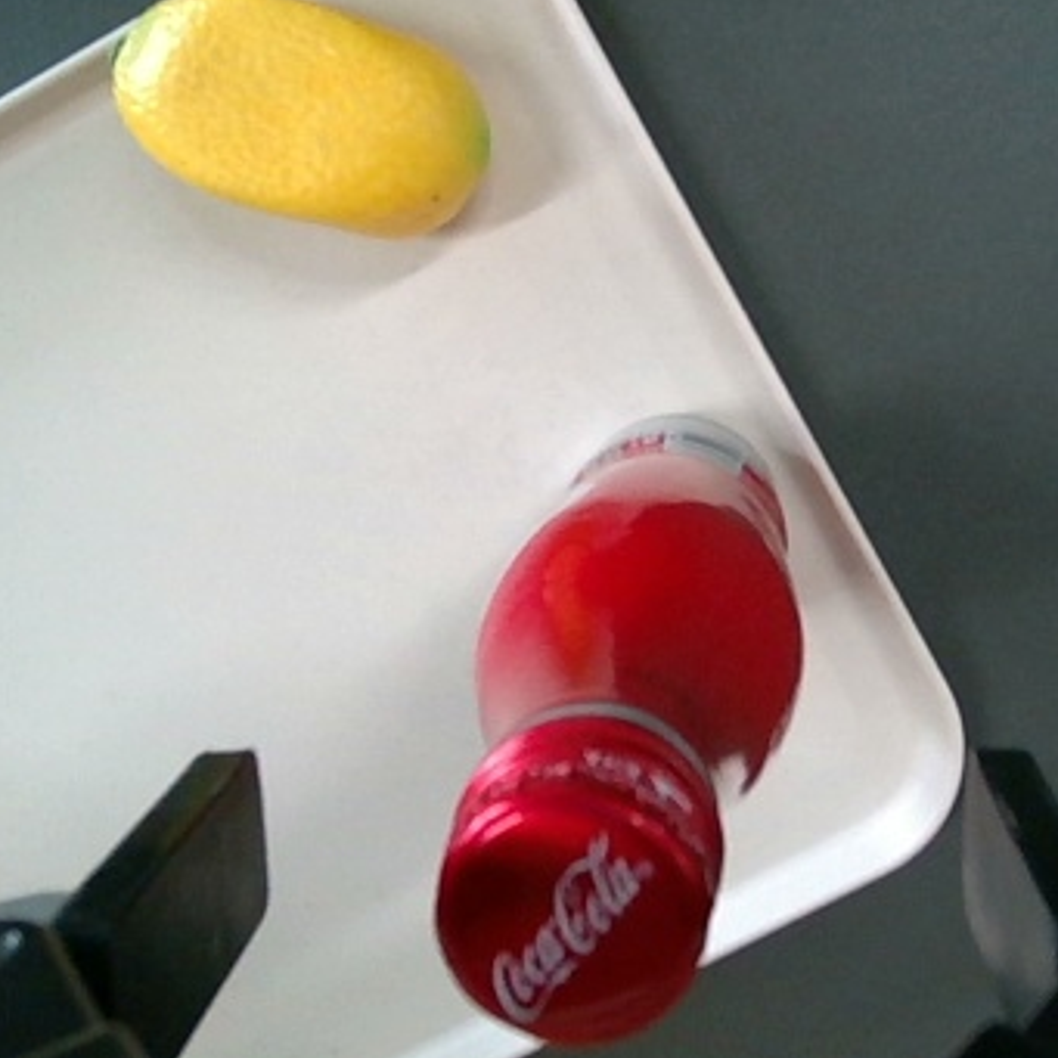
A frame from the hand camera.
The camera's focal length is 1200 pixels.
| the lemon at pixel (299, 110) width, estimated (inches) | 1.8 |
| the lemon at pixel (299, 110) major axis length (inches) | 3.3 |
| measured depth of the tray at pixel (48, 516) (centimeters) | 30.1 |
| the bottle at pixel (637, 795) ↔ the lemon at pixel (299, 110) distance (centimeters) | 17.7 |
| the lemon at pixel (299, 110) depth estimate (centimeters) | 25.2 |
